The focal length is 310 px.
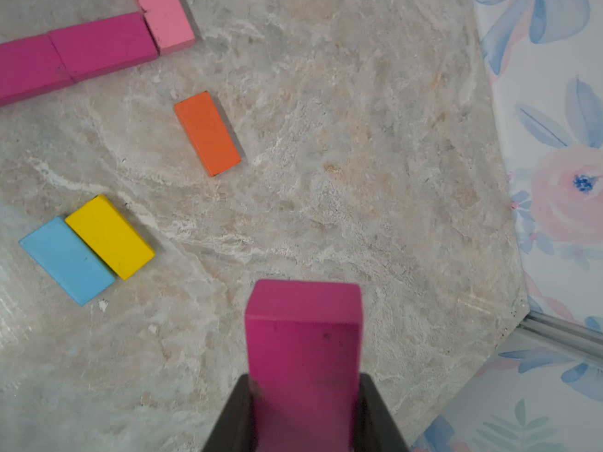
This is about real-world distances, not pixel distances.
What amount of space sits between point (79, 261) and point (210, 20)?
20.6 cm

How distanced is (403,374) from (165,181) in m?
0.36

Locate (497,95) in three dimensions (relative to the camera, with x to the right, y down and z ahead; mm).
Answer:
(291, -182, 444)

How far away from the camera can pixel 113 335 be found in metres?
0.26

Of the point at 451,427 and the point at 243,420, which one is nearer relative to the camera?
the point at 243,420

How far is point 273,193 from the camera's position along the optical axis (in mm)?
303

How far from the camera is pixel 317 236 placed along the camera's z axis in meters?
0.33

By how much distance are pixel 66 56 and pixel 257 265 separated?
8.06 inches

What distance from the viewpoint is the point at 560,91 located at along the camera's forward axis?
384 millimetres

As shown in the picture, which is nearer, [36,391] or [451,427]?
[36,391]

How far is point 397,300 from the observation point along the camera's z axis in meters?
0.39

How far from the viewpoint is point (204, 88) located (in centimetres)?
26.4

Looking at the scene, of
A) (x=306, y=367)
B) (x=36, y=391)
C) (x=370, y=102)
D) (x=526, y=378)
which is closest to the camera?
(x=306, y=367)

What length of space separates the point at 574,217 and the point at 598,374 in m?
0.23

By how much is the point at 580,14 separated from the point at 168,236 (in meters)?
0.50

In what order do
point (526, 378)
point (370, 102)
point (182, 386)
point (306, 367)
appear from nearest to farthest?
point (306, 367), point (182, 386), point (370, 102), point (526, 378)

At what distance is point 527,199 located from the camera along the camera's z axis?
479 millimetres

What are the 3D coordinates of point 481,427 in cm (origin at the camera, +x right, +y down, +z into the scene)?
(26.8, 27.8, 46.0)

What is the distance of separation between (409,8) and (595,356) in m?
0.55

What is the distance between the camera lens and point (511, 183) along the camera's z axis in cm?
48.4

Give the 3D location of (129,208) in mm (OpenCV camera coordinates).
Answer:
(-136, -13, 252)

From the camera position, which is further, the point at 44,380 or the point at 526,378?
the point at 526,378

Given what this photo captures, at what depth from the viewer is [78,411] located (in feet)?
0.83
